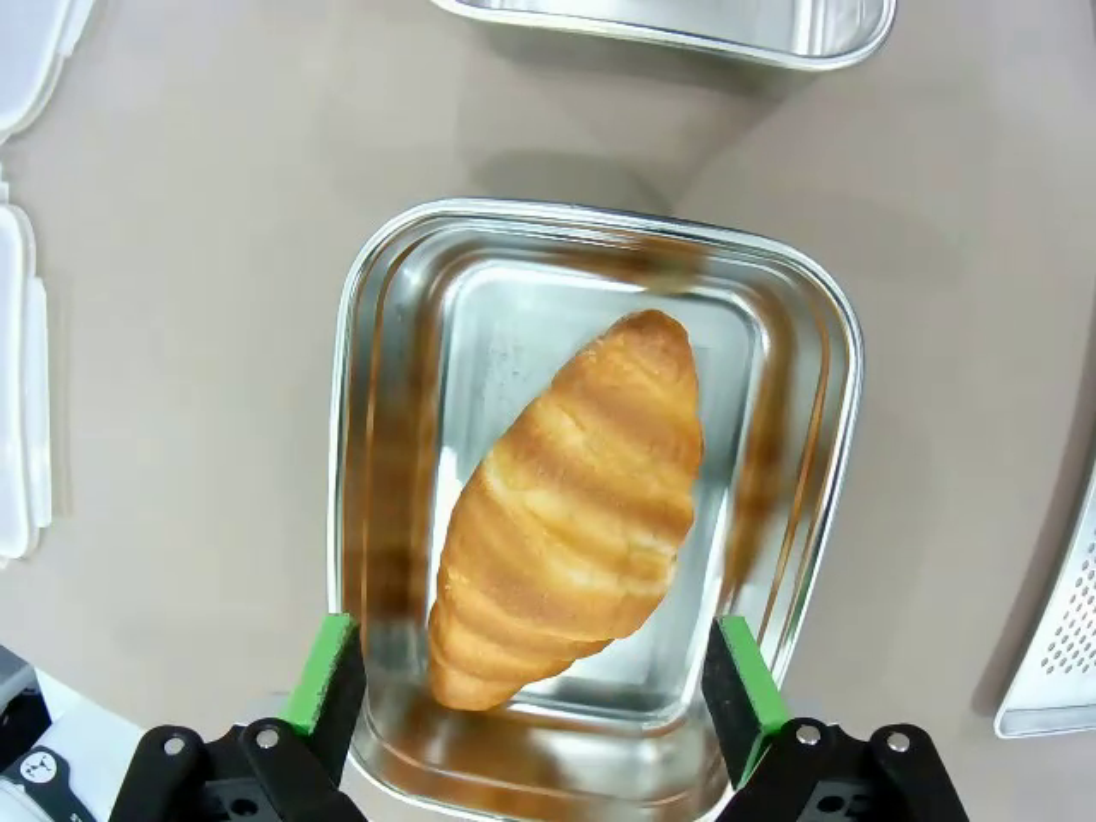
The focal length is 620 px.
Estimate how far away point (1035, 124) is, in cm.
15.1
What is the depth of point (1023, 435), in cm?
18.0
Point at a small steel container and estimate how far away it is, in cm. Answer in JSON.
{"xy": [386, 309], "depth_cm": 15.9}
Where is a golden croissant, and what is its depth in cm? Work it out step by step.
Pixel: (567, 512)
Endpoints: (486, 457), (665, 592)
Apparent size = √((665 − 486)² + (592 − 457)²) = 224 px
Actual size ≈ 6.5 cm
Distance = focal length × actual size / apparent size = 620 × 6.5 / 224 = 18.0 cm
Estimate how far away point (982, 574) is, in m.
0.20
